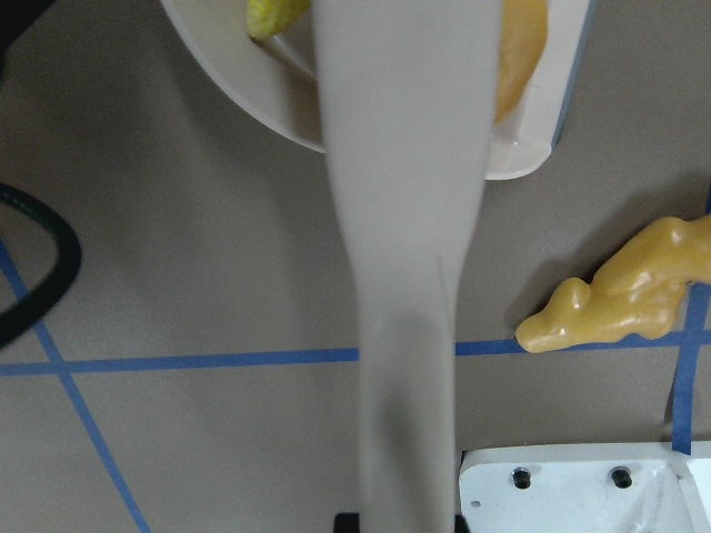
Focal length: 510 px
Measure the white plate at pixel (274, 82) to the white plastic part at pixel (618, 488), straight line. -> Approximately 12.4 inches
